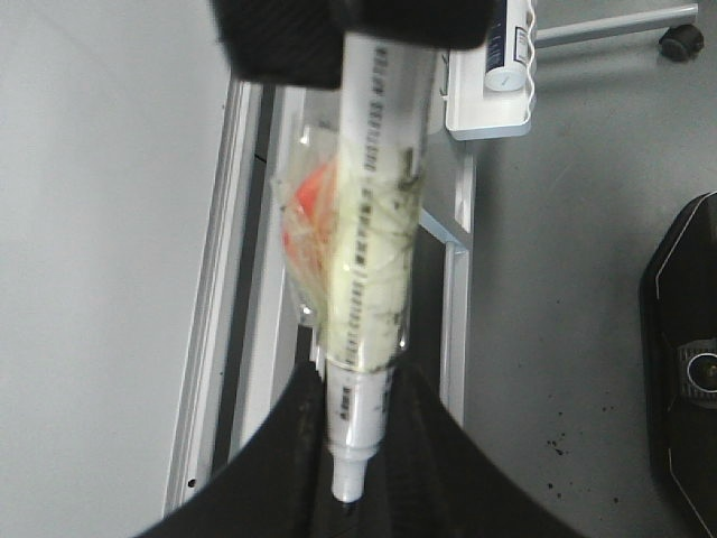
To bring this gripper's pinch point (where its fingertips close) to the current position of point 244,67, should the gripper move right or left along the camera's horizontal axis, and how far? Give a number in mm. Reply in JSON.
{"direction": "left", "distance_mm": 18}

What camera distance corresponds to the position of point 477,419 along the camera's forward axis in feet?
3.08

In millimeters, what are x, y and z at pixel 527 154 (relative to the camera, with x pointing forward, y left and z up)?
(1007, -305, 168)

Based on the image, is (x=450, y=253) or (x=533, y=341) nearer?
(x=450, y=253)

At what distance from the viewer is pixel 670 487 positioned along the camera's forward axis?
2.607 feet

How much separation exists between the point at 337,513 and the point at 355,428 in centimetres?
2.1

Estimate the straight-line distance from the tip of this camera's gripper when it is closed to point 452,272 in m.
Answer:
0.50

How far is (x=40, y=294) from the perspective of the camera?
28.5 cm

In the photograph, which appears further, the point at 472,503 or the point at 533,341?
the point at 533,341

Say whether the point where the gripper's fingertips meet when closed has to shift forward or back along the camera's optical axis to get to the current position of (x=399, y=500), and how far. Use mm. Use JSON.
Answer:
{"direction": "back", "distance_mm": 22}

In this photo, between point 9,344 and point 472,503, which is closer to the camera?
point 472,503

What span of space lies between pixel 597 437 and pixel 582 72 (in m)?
0.62

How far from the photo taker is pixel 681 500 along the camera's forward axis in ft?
2.51

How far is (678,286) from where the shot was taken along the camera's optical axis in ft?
2.57

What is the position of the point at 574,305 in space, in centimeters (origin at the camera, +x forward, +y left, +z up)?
(91.7, -35.5, -9.7)

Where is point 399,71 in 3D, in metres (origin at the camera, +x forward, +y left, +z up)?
(0.081, -0.006, 0.026)

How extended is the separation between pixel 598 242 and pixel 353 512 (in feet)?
2.98

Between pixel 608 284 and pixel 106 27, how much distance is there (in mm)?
818

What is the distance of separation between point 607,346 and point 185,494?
29.25 inches

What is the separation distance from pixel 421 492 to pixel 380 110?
55 mm

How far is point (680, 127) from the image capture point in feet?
3.01

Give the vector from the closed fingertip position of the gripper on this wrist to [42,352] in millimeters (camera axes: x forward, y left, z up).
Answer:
(166, 160, -21)

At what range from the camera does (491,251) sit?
991 mm

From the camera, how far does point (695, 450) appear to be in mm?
728

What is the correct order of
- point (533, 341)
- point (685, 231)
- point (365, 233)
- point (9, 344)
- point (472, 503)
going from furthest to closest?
point (533, 341), point (685, 231), point (9, 344), point (365, 233), point (472, 503)

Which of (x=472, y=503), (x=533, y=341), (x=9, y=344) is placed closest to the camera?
(x=472, y=503)

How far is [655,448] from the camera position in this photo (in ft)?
2.66
